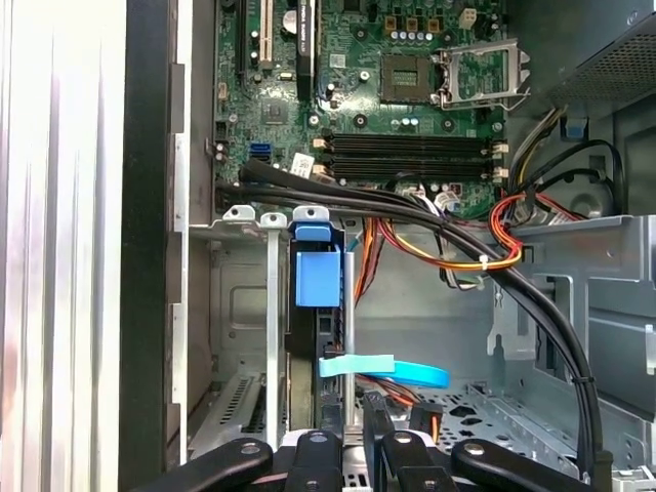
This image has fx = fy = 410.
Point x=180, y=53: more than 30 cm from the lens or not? No.
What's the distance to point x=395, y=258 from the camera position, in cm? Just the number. 35.8
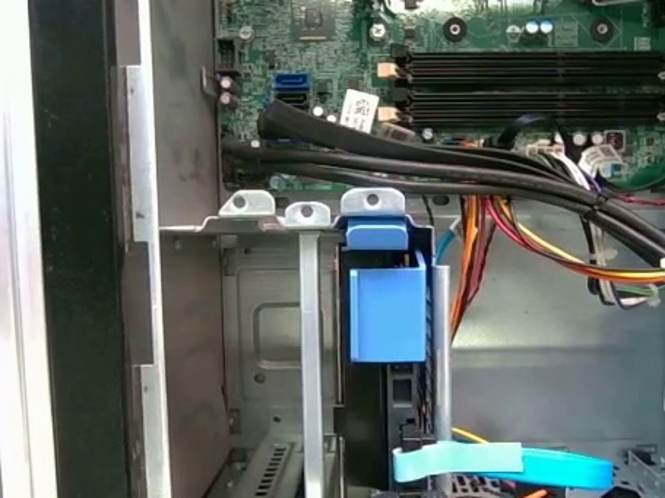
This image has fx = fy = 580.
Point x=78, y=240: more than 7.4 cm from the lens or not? Yes.
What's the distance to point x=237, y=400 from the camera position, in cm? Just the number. 31.7
